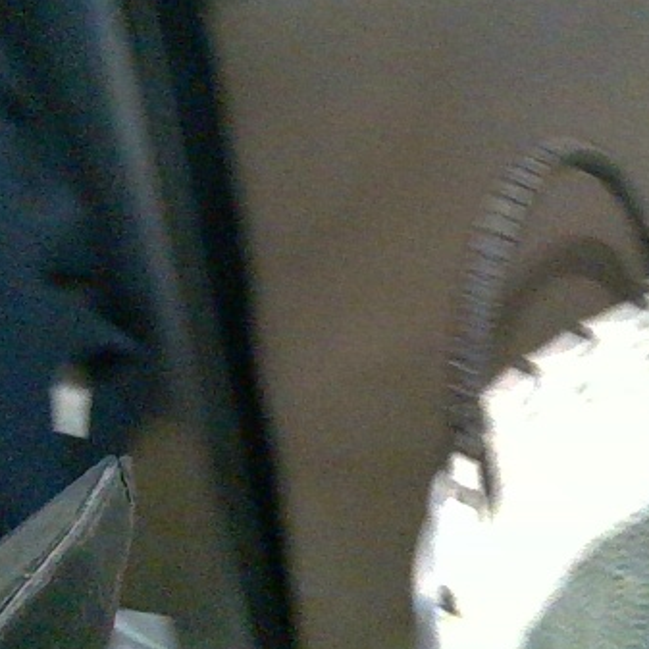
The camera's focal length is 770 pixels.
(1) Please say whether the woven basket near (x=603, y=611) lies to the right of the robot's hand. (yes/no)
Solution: Yes
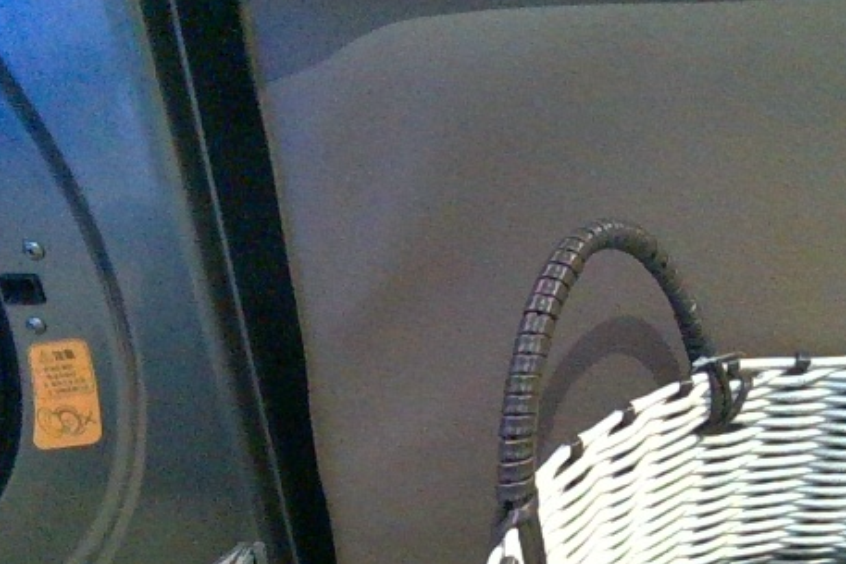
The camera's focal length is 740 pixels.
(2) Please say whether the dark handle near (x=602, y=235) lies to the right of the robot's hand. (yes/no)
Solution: Yes
